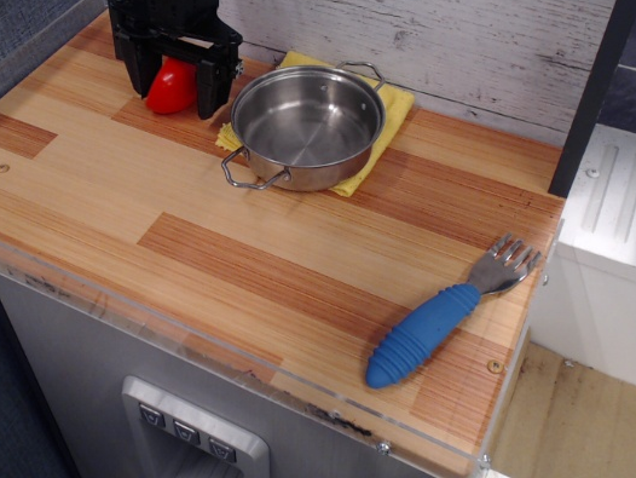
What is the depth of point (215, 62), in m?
0.48
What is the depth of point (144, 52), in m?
0.53
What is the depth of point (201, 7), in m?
0.49
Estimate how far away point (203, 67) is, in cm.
48.9
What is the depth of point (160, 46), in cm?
51.2
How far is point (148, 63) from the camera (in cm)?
53.6
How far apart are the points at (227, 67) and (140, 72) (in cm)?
7.7
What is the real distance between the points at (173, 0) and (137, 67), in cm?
7.1
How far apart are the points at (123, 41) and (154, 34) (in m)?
0.02
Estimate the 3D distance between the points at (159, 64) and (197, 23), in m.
0.07
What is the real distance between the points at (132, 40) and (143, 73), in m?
0.03
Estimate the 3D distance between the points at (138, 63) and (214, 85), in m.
0.07
